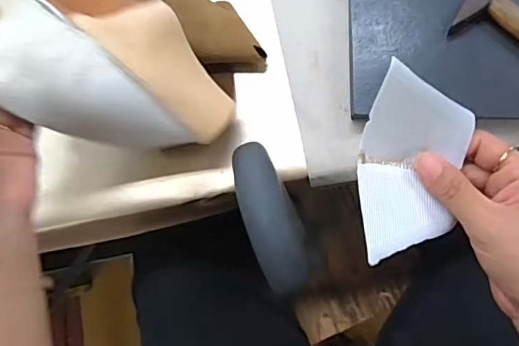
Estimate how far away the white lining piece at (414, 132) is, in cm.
29.2
